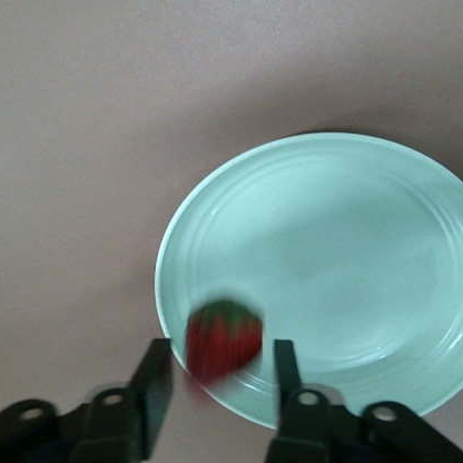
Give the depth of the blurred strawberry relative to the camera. 23.0 cm.
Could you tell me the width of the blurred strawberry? 4.7 cm.
